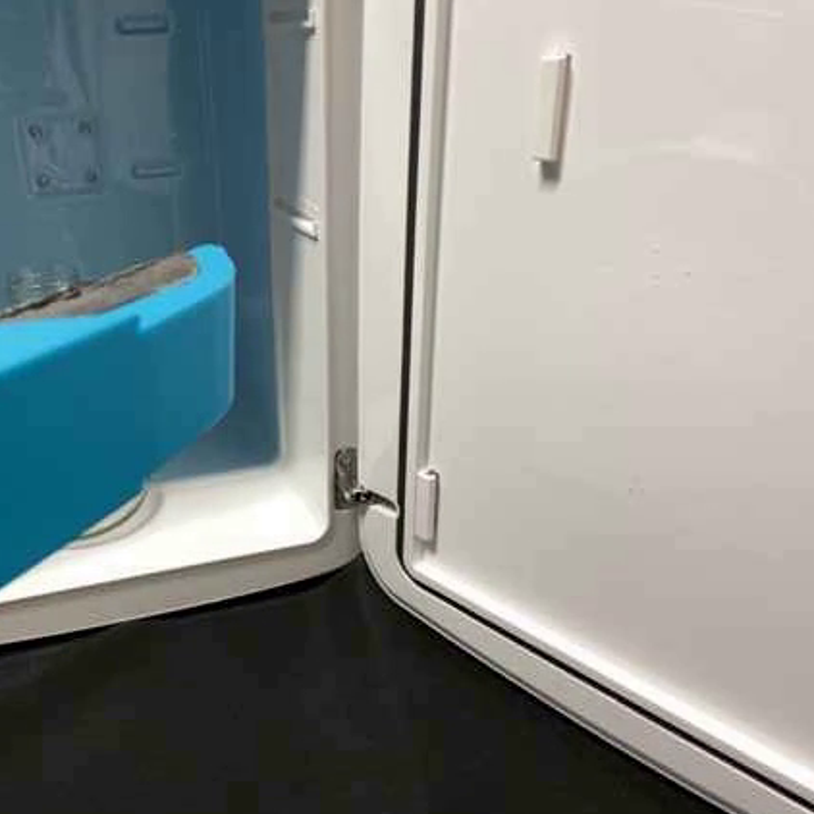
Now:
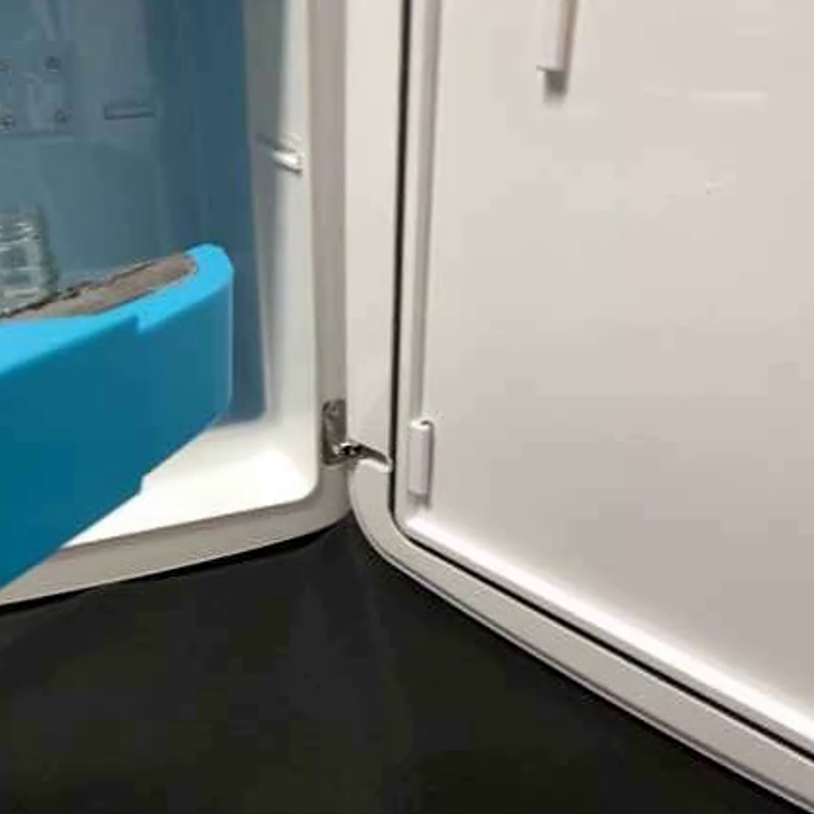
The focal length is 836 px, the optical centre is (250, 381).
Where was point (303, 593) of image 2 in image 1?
[316, 633]
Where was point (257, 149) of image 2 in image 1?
[276, 213]
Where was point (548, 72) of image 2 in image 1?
[543, 162]
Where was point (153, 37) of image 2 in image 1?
[179, 104]
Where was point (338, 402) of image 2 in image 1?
[349, 450]
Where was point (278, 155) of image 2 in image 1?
[296, 220]
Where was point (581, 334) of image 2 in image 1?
[576, 396]
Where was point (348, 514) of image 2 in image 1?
[358, 557]
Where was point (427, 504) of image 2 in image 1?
[433, 549]
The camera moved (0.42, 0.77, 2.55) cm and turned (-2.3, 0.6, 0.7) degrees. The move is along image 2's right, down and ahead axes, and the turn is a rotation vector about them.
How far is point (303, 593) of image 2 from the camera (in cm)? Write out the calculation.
In image 1: (316, 633)
Lens distortion: small
Without the rotation = (316, 633) rotated by (2.3, -0.6, -0.7) degrees = (309, 596)
Parallax in x = 309 - 303 = 6 px, too small to triangulate
Depth ~ 38.9 cm
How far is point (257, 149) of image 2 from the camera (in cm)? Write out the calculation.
In image 1: (276, 213)
Lens distortion: small
Without the rotation = (276, 213) rotated by (2.3, -0.6, -0.7) degrees = (265, 178)
Parallax in y = 178 - 149 = 29 px
Pixels from centre = 178 - 381 = -203 px
Depth = (focal length * move down - pixels from centre * move ahead) / parallax = (836 * 0.77 - (-203) * 2.55) / 29 = (643.72 - (-517.65)) / 29 = 1161.37 / 29 = 40.0 cm
